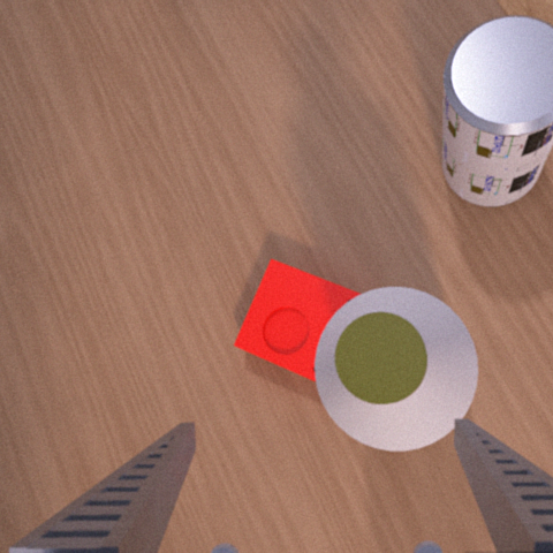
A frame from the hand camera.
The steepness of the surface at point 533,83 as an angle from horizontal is 0 deg.
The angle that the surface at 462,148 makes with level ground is 90 deg.
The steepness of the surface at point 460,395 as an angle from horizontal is 62 deg.
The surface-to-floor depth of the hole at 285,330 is 0.4cm.
